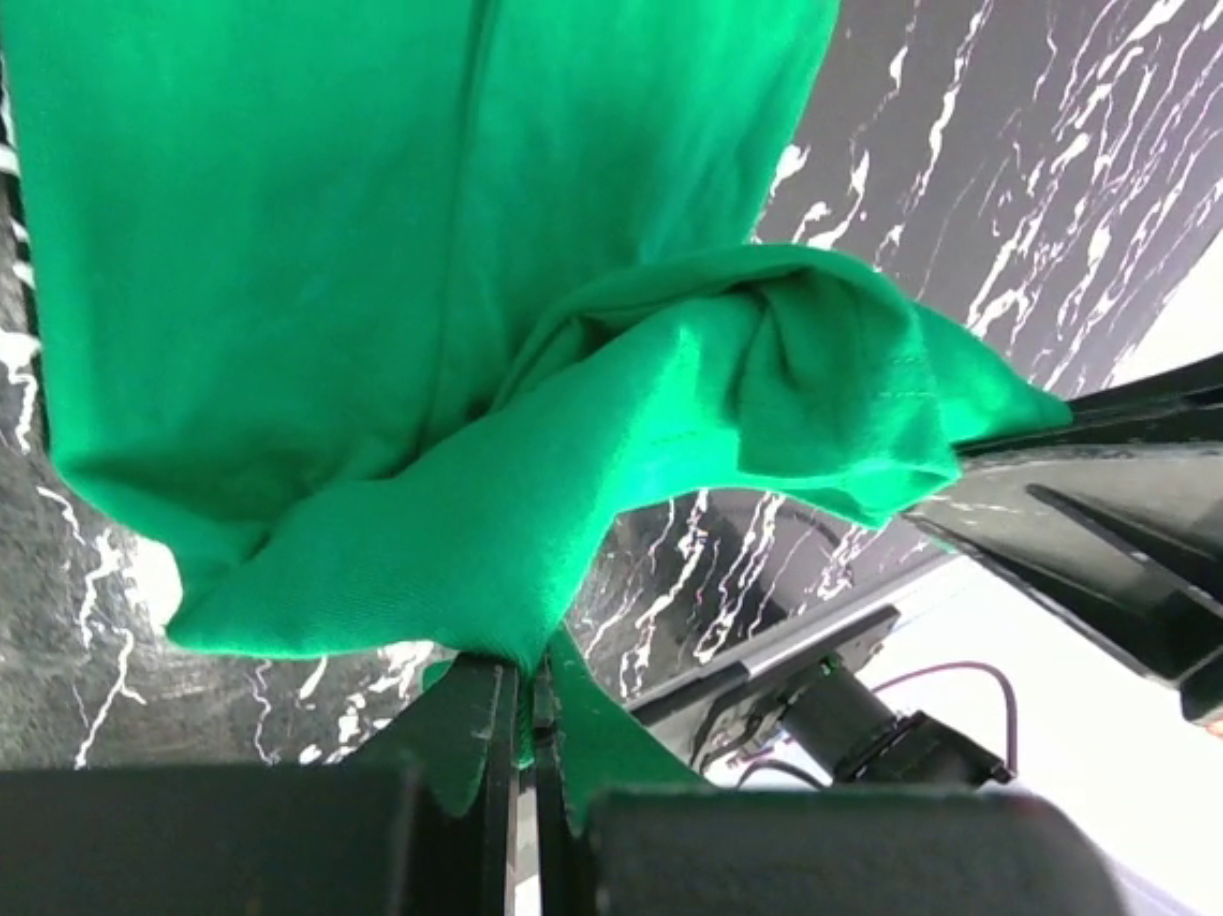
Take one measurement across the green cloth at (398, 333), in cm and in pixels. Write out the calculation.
Physical size ≈ 19.1 cm
Edge pixels: (41, 333), (966, 333)
Apparent size = 966 - 41 = 925 px
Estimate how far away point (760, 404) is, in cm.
16.8
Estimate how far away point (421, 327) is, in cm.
20.5
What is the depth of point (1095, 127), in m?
0.355
